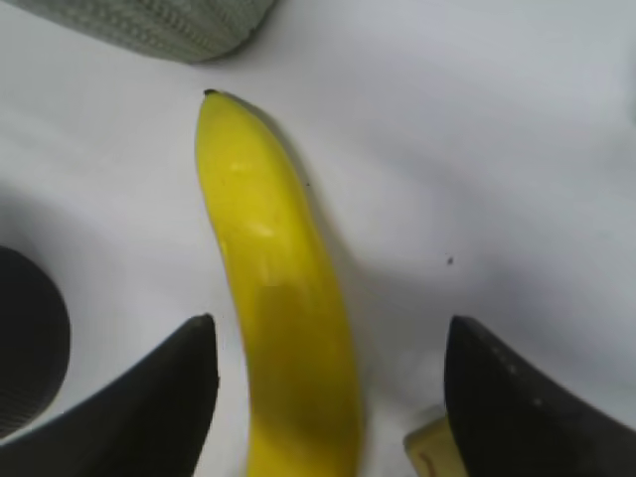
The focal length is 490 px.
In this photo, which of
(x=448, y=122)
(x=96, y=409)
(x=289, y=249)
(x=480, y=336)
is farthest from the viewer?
(x=448, y=122)

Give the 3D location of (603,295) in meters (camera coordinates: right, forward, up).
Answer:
(0.097, 0.168, -0.026)

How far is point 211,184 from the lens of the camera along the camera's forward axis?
16.4 cm

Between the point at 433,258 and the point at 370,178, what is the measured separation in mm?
37

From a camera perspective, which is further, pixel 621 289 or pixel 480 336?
pixel 621 289

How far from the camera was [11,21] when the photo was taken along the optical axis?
0.20 metres

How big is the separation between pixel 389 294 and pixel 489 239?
0.04 meters

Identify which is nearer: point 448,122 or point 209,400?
point 209,400

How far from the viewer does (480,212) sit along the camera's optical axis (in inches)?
6.90

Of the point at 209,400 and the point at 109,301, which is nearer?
the point at 209,400

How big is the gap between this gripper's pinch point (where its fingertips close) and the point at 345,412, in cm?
4.3

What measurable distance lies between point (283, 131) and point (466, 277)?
86 mm

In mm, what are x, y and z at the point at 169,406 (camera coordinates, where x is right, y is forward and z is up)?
(-27, 89, -34)

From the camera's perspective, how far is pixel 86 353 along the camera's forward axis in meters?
0.19

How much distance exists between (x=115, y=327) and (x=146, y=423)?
0.12 m

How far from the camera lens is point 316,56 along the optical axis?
0.611 feet

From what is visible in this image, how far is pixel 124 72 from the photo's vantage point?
0.646 feet

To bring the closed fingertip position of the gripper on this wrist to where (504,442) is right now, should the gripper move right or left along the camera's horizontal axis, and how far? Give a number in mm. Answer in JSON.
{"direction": "right", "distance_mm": 30}

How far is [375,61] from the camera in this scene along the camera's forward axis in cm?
18.3

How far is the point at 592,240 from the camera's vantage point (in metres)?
0.17

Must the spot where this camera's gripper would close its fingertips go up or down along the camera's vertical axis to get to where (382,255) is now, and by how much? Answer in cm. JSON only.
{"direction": "up", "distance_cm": 2.2}

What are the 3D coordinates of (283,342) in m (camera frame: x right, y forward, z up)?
(-0.011, 0.153, -0.038)

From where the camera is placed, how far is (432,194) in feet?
0.58

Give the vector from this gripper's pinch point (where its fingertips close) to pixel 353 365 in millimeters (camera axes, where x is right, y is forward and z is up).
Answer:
(9, 42, -13)

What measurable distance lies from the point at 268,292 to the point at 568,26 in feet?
0.46

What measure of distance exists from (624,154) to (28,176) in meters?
0.23

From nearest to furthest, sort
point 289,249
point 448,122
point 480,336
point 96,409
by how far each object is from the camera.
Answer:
point 96,409
point 480,336
point 289,249
point 448,122
